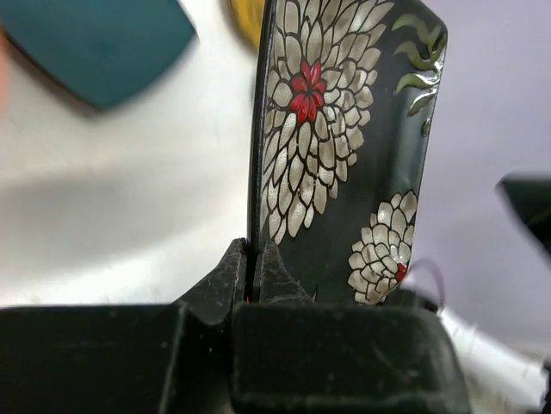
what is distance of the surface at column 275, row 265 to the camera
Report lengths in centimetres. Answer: 11.0 centimetres or so.
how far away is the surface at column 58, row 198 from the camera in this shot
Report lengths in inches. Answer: It's roughly 11.9 inches from the lens.
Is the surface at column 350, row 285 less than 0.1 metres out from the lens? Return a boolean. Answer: False
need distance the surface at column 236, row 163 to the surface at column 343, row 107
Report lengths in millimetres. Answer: Around 291 millimetres, point to point.
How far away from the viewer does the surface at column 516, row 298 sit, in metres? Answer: Roughly 0.708 metres from the viewpoint.
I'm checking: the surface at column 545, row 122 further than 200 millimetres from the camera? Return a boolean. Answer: True
